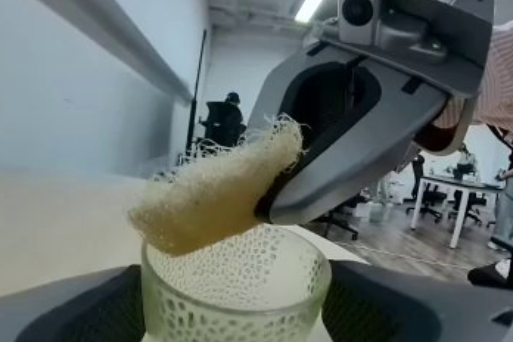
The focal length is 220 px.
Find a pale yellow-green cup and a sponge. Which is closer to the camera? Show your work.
Pale yellow-green cup: at (227, 326), depth ≈ 5.2 cm
Sponge: at (214, 192), depth ≈ 7.7 cm
Comparison: 5.2 < 7.7
Closer: pale yellow-green cup
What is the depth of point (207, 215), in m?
0.08
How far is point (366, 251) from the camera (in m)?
1.94
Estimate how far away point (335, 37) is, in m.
0.12
